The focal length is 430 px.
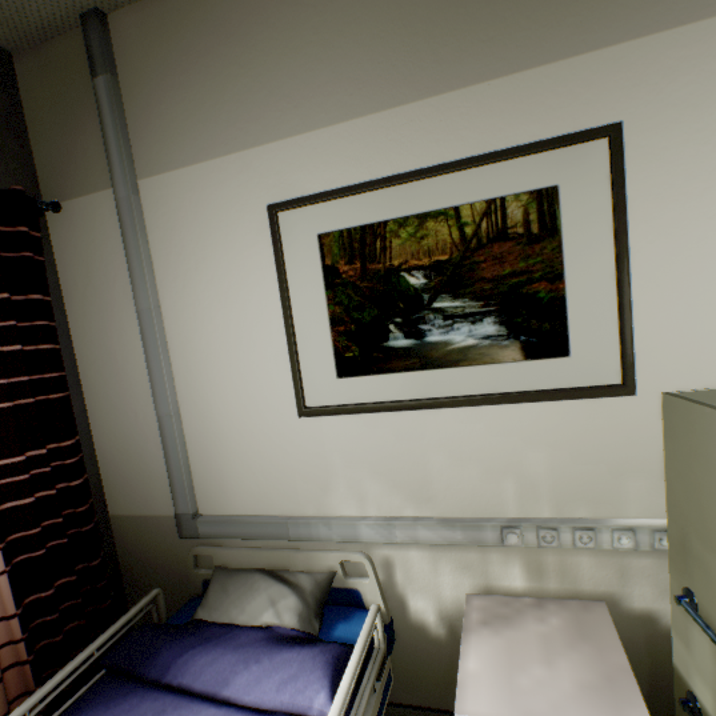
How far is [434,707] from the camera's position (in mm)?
1816

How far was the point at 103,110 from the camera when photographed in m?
1.97

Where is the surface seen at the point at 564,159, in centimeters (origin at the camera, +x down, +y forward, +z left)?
(-67, 146, -70)

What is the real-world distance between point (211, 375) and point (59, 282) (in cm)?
96

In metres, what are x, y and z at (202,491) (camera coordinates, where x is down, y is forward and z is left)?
(0.66, 2.09, 0.77)

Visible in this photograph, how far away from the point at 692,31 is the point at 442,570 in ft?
6.71

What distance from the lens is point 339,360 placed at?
5.86 feet

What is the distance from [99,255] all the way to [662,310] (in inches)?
94.4

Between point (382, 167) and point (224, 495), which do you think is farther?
point (224, 495)

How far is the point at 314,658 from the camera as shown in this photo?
4.58 feet

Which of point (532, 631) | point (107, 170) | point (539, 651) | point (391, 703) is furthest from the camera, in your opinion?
point (107, 170)

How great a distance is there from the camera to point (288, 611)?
1.63m

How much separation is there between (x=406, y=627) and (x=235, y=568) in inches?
31.9

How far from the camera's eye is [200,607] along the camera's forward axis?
5.77ft

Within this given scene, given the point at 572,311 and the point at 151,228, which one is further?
the point at 151,228

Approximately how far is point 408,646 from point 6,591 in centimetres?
164

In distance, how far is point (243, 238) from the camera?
1.88 m

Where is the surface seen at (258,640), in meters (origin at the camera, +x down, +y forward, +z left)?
(1.04, 1.51, 0.37)

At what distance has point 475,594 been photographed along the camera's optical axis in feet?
5.46

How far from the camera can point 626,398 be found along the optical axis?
1.47 m

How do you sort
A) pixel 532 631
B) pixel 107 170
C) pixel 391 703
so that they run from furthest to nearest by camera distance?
pixel 107 170, pixel 391 703, pixel 532 631

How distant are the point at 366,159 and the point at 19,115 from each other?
175 cm

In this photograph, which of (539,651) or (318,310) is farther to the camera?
(318,310)
